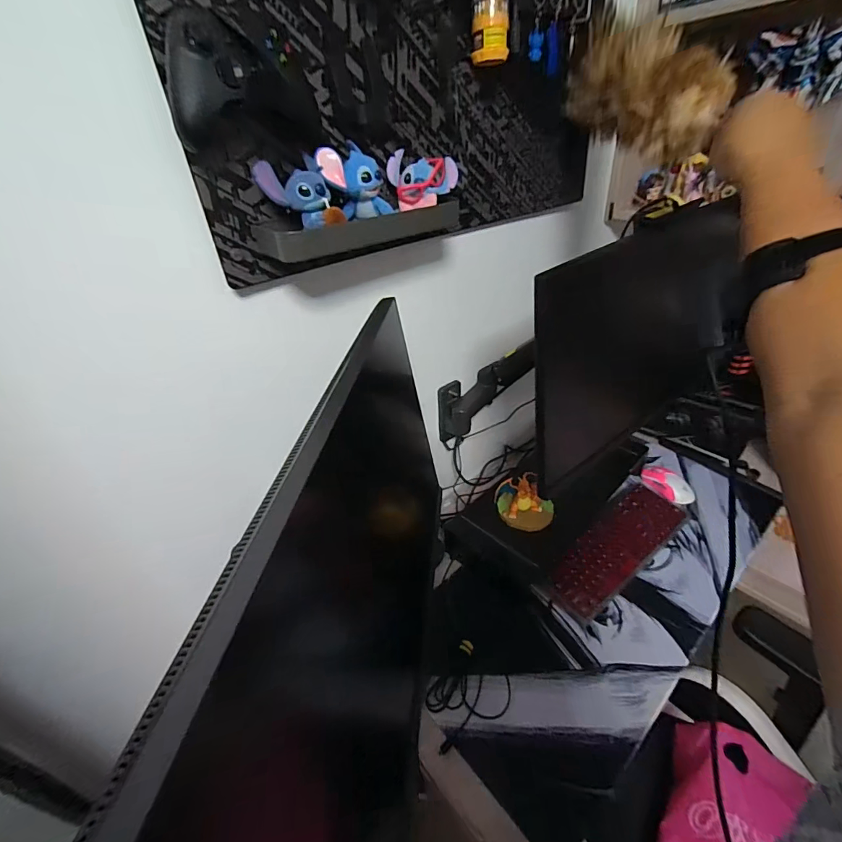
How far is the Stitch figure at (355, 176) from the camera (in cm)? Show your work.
Opposite edges: (349, 142), (373, 218)
Real span ≈ 9.4 cm
Span in pixels = √((373 − 349)² + (218 − 142)²) = 80 px
Focal length ≈ 420 px
Depth = focal length × real span ÷ span in pixels = 420 × 9.4 ÷ 80 = 49.4 cm
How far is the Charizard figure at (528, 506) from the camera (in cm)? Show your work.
Opposite edges: (505, 479), (540, 531)
Real span ≈ 12.4 cm
Span in pixels = √((540 − 505)² + (531 − 479)²) = 63 px
Depth = focal length × real span ÷ span in pixels = 420 × 12.4 ÷ 63 = 82.7 cm
